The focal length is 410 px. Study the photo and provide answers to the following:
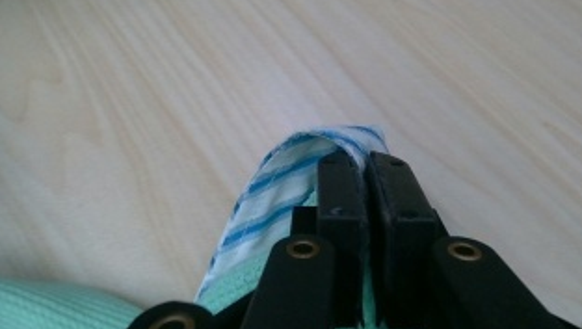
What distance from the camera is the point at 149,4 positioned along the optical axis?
213 millimetres

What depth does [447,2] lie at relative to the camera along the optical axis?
21.0cm

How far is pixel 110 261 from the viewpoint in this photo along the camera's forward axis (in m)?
0.158

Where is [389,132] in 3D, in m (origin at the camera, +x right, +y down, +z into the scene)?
(0.044, -0.014, 0.177)

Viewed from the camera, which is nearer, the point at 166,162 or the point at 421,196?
the point at 421,196

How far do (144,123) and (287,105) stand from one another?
0.209ft

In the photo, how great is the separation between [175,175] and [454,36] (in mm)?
152

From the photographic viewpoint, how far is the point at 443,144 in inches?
6.87

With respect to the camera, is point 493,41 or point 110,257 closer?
point 110,257

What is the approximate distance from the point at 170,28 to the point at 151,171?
0.078 m

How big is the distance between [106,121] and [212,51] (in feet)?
0.192

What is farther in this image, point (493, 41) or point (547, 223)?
point (493, 41)

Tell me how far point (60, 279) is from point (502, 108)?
0.650 feet

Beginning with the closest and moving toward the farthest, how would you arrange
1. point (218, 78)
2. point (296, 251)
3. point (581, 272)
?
point (296, 251) < point (581, 272) < point (218, 78)

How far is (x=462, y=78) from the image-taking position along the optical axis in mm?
189

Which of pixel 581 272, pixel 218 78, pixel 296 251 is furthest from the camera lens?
pixel 218 78

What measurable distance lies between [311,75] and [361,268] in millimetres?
132

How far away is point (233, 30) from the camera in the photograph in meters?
0.204

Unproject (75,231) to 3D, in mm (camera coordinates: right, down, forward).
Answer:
(-83, 26, 163)

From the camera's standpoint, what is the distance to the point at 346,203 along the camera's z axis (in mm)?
81

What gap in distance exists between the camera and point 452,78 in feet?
0.621

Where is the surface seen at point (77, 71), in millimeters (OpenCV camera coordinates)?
(-100, -44, 196)

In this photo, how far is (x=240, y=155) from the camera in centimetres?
17.5
